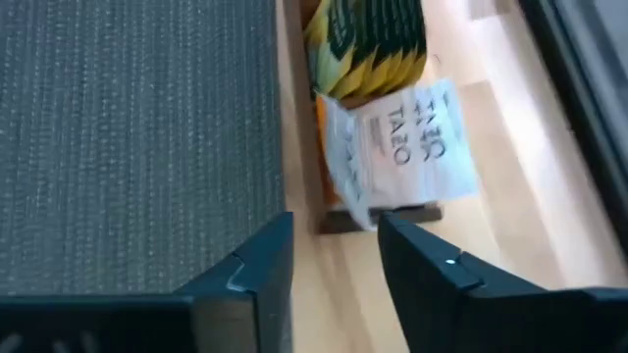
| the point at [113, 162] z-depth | 9.4 inches |
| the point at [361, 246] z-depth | 9.7 inches |
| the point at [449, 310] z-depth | 2.5 inches |
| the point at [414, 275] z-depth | 3.1 inches |
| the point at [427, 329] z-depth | 2.9 inches |
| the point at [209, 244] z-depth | 9.3 inches |
